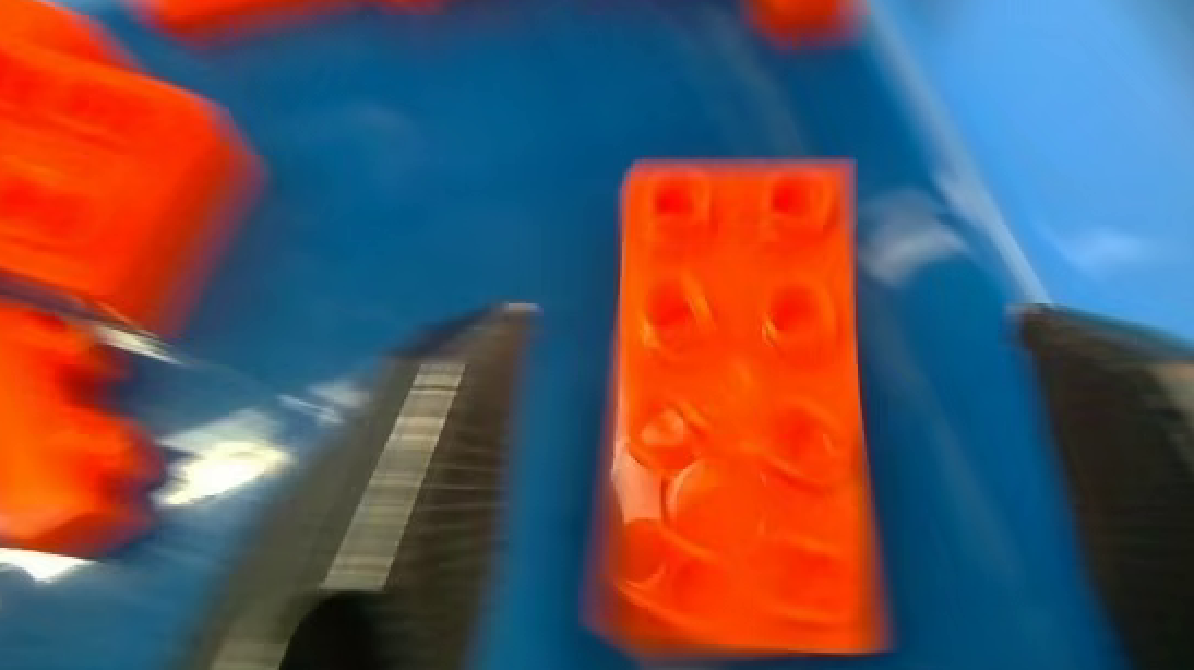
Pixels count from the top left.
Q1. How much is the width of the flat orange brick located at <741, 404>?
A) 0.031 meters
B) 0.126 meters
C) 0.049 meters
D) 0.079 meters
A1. A) 0.031 meters

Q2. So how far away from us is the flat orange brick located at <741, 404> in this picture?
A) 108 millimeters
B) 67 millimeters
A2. A) 108 millimeters

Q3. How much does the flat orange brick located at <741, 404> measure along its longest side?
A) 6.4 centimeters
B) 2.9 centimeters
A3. A) 6.4 centimeters

